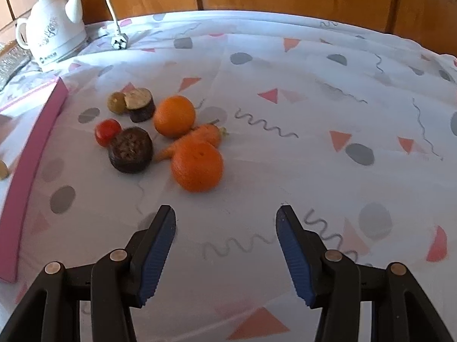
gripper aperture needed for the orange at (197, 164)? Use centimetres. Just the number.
3.7
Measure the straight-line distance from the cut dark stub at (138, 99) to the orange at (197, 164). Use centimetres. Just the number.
11.7
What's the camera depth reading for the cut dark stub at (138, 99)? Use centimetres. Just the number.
22.9
